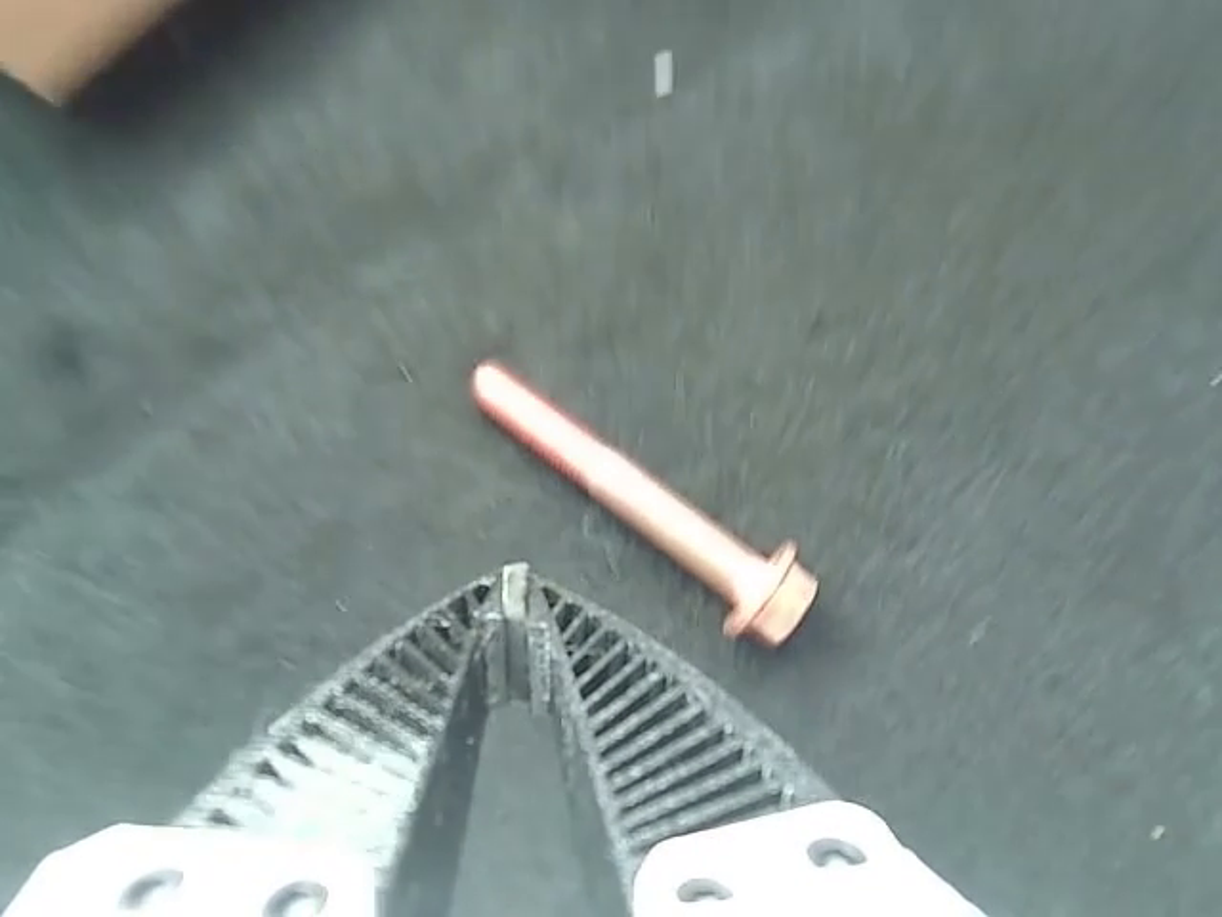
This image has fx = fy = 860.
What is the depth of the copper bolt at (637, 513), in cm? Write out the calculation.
True size ≈ 6.2 cm
Edge pixels: (519, 442), (804, 614)
Size in the image = sqrt((804 - 519)^2 + (614 - 442)^2) = 333 px
Distance from the camera = focal length * true size / size in the image = 860 * 6.2 / 333 = 16.0 cm
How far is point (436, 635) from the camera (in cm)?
11.0
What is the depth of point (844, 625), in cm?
16.7
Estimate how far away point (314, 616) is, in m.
0.16
